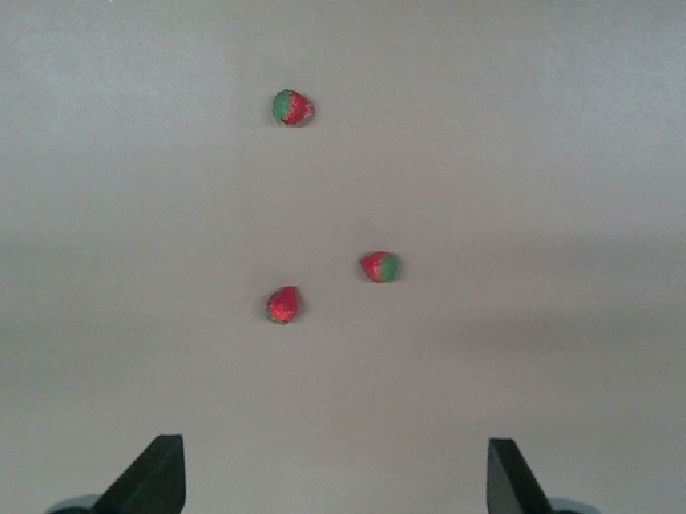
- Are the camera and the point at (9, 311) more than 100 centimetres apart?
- no
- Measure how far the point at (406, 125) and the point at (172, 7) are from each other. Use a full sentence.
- The estimated distance from the point at (172, 7) to the point at (406, 125) is 24.0 centimetres.
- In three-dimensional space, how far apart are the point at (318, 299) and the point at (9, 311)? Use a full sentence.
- Between the point at (318, 299) and the point at (9, 311), the distance is 32.1 centimetres.
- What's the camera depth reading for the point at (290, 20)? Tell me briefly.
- The depth of the point at (290, 20) is 47.9 centimetres.
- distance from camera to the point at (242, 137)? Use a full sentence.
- Relative to the camera, the point at (242, 137) sits at a depth of 50.5 centimetres.
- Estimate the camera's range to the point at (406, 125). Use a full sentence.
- The distance between the camera and the point at (406, 125) comes out to 49.6 centimetres.
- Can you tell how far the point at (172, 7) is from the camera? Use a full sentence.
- The z-distance from the camera to the point at (172, 7) is 48.0 centimetres.
